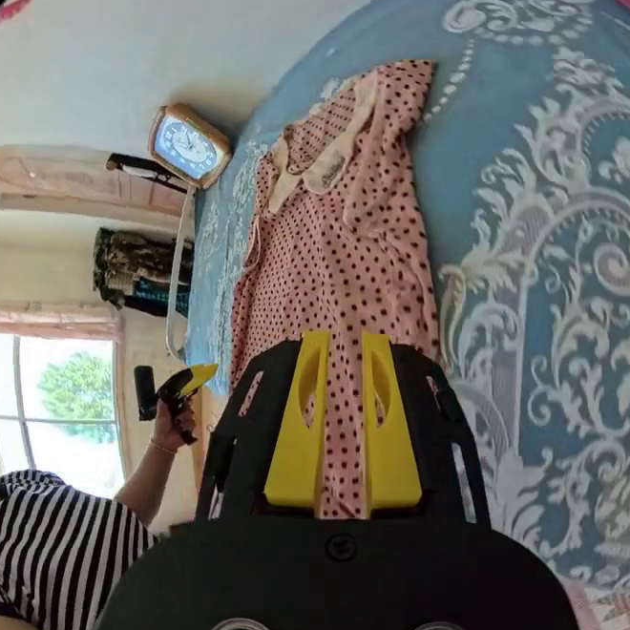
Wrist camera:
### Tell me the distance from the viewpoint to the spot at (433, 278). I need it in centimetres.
I'd estimate 19.3 centimetres.

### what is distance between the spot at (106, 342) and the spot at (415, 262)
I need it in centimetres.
Close to 290.7 centimetres.

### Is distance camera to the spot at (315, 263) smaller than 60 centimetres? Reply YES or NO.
YES

